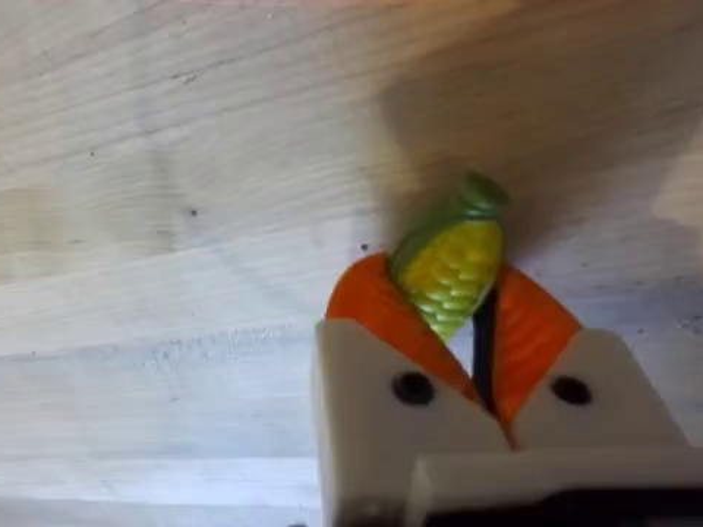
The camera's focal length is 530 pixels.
> What depth does the camera see the surface at [525, 123] at, in cm? Use a full sentence.
From where the picture was taken, the surface at [525, 123] is about 17.5 cm away.
> What depth does the camera see the surface at [230, 180] at, in cm? Use a full sentence.
From where the picture was taken, the surface at [230, 180] is about 20.7 cm away.
> What depth does the camera see the surface at [220, 119] at, in cm? Use a full sentence.
From where the picture was taken, the surface at [220, 119] is about 19.6 cm away.
> What depth does the camera see the surface at [192, 37] at, in cm? Use a full sentence.
From where the picture was taken, the surface at [192, 37] is about 18.4 cm away.
> What depth does the camera see the surface at [123, 236] at, in cm? Use a full sentence.
From where the picture was taken, the surface at [123, 236] is about 22.9 cm away.
> What depth does the camera see the surface at [410, 176] at, in cm? Use a full sentence.
From where the picture was taken, the surface at [410, 176] is about 19.2 cm away.
> How far is the surface at [65, 261] from me, looking through this camera, in cm? Use a full sentence.
In this image, the depth of the surface at [65, 261] is roughly 24.2 cm.
